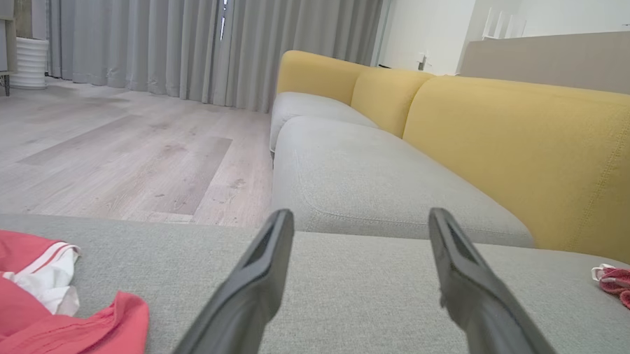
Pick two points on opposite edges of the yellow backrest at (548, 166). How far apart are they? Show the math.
Actual span: about 40.4 cm
Opposite edges: (534, 238), (564, 87)
Span in pixels = sqrt((564 - 534)^2 + (238 - 87)^2) = 154 px
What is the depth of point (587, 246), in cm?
76.1
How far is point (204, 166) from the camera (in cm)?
166.9
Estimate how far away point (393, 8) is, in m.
3.091
